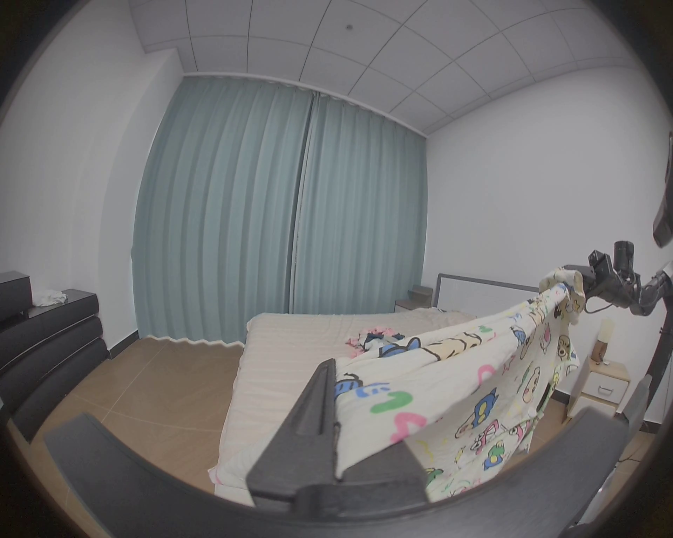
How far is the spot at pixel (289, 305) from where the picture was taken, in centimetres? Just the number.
174.7
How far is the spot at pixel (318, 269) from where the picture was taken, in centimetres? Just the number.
183.0
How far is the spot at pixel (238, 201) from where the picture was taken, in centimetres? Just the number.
150.9
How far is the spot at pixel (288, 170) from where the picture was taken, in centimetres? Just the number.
163.3
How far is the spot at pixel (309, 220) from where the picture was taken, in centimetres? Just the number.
175.7
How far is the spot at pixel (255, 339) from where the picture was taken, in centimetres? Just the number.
100.9
